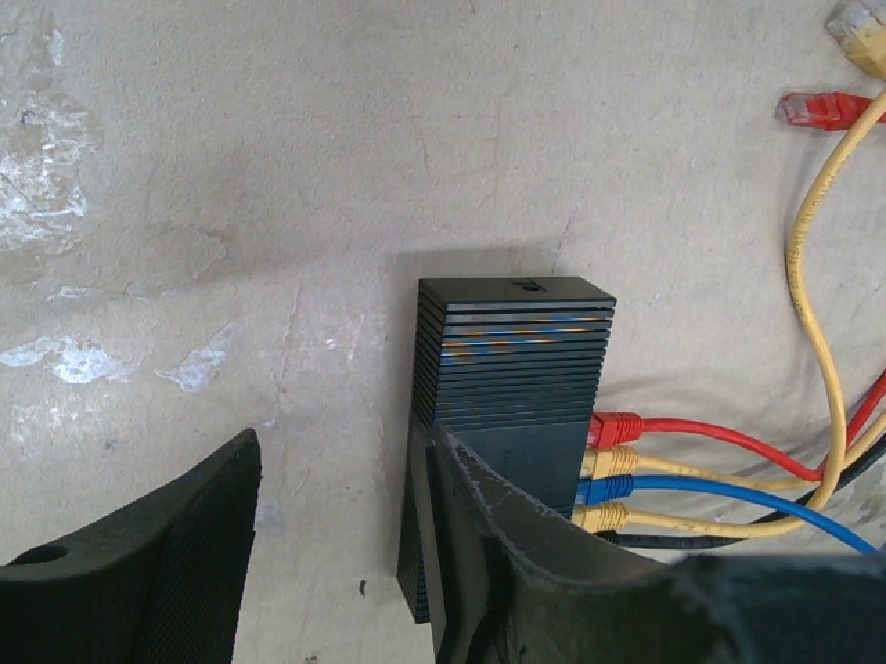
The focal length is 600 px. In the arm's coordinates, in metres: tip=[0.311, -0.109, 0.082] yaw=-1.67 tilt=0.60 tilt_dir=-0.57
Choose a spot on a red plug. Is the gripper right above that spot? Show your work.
Red plug: pixel (828, 111)
Spot straight below the gripper: (295, 345)
Offset right in the image ≈ 0.222 m
Offset up in the image ≈ 0.085 m
Image right, in the arm's axes = (cos(yaw), sin(yaw)) = (cos(-1.67), sin(-1.67)) = (-0.099, -0.995)
Image up, in the arm's axes = (-sin(yaw), cos(yaw)) = (0.995, -0.099)
Move = offset right × image right + offset up × image up = 0.222 × (-0.099, -0.995) + 0.085 × (0.995, -0.099) = (0.063, -0.229) m
Goal = tip + move = (0.311, -0.109) + (0.063, -0.229) = (0.374, -0.338) m
Length of the move = √(0.063² + (-0.229)²) = 0.238 m
Lined up (within 0.02 m)? 0.238 ≥ 0.02, so no
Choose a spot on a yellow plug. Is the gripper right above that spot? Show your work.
Yellow plug: pixel (864, 35)
Spot straight below the gripper: (295, 345)
Offset right in the image ≈ 0.236 m
Offset up in the image ≈ 0.115 m
Image right, in the arm's axes = (cos(yaw), sin(yaw)) = (cos(-1.67), sin(-1.67)) = (-0.099, -0.995)
Image up, in the arm's axes = (-sin(yaw), cos(yaw)) = (0.995, -0.099)
Move = offset right × image right + offset up × image up = 0.236 × (-0.099, -0.995) + 0.115 × (0.995, -0.099) = (0.091, -0.246) m
Goal = tip + move = (0.311, -0.109) + (0.091, -0.246) = (0.402, -0.355) m
Length of the move = √(0.091² + (-0.246)²) = 0.262 m
Lined up (within 0.02 m)? 0.262 ≥ 0.02, so no
